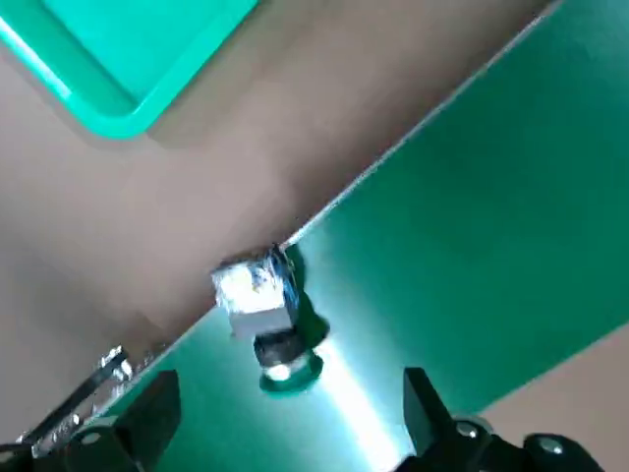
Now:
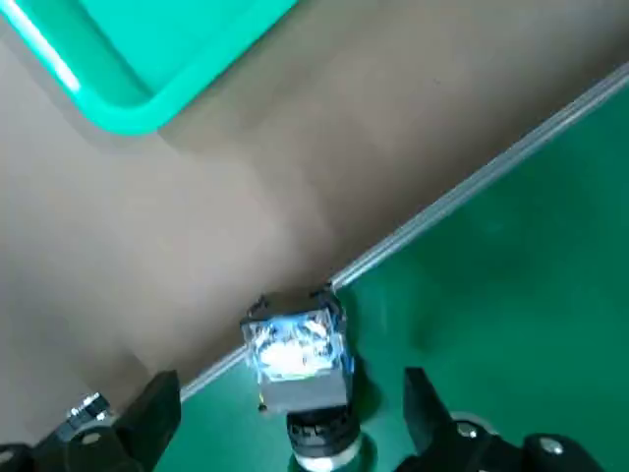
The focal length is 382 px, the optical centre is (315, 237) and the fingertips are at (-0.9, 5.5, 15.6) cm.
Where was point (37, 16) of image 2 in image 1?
[32, 39]
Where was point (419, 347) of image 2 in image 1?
[354, 285]
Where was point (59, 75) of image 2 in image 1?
[60, 93]
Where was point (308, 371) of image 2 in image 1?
[262, 305]
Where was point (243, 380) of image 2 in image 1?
[221, 320]
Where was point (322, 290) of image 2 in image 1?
[269, 247]
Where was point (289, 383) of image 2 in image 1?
[249, 316]
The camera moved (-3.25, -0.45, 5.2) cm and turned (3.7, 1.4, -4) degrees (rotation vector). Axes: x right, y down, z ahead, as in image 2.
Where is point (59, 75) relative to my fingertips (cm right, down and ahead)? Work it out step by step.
Match in image 1: (60, 93)
Lens distortion: small
Corrected for the turn = (60, 93) rotated by (-3.7, -1.4, 4) degrees = (62, 101)
Parallax in y = 101 - 75 = 26 px
Pixels from centre = 101 - 237 = -136 px
Depth = (focal length × move down - pixels from centre × move ahead) / parallax = (382 × (-0.45) - (-136) × 5.2) / 26 = (-171.9 - (-707.2)) / 26 = 535.3 / 26 = 20.6 cm
Right of the camera ≈ -14.0 cm
Down from the camera ≈ -8.9 cm
Offset = (right, down, depth) - fingertips = (-14.0, -8.9, 20.6) - (-0.9, 5.5, 15.6) = (-13.1, -14.4, 5.0) cm
Would closing now pinch that exact spot? no
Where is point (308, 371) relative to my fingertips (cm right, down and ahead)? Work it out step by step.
Match in image 1: (262, 305)
Lens distortion: small
Corrected for the turn = (262, 305) rotated by (-3.7, -1.4, 4) degrees = (246, 327)
Parallax in x = 246 - 308 = -62 px
Pixels from centre = 246 - 315 = -69 px
Depth = (focal length × move right - pixels from centre × move ahead) / parallax = (382 × (-3.25) - (-69) × 5.2) / (-62) = (-1241.5 - (-358.8)) / (-62) = -882.7 / (-62) = 14.2 cm
Right of the camera = (x - centre x) × depth / focal length = (308 - 315) × 14.2 / 382 = -0.3 cm
Down from the camera = (y - centre y) × depth / focal length = (371 - 237) × 14.2 / 382 = 5.0 cm
Offset = (right, down, depth) - fingertips = (-0.3, 5.0, 14.2) - (-0.9, 5.5, 15.6) = (0.6, -0.5, -1.4) cm
Would closing now pinch that exact spot? yes
